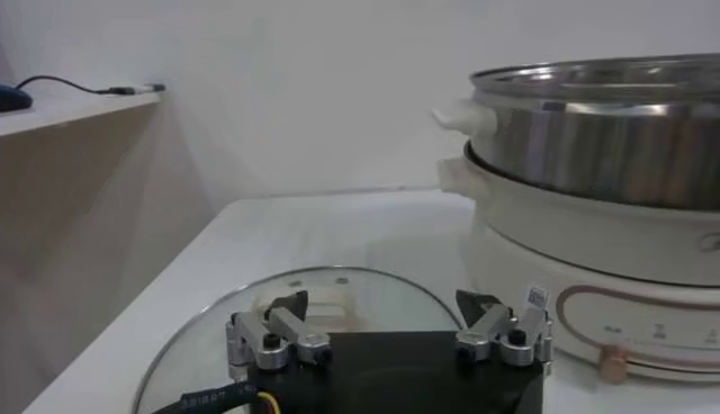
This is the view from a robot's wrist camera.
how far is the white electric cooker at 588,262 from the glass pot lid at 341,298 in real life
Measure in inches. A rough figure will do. roughly 7 inches
